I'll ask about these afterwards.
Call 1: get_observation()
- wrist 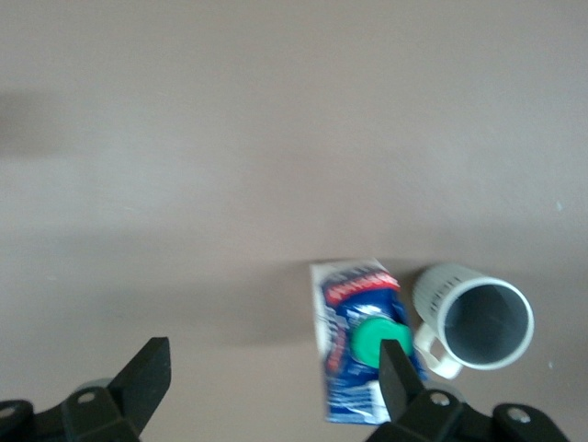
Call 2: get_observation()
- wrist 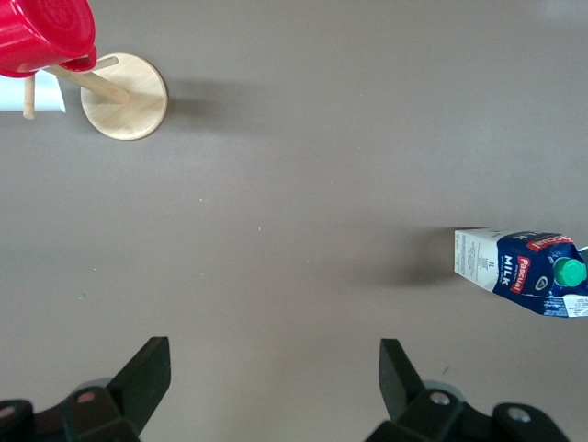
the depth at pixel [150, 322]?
About 0.588 m.
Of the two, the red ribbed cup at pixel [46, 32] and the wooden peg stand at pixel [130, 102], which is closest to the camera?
The red ribbed cup.
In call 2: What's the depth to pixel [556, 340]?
About 0.613 m.
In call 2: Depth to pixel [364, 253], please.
About 0.581 m.
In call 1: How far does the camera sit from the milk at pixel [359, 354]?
About 0.217 m.
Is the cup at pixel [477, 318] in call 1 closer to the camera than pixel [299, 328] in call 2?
Yes.
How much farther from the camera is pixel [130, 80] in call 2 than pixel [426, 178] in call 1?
0.118 m.
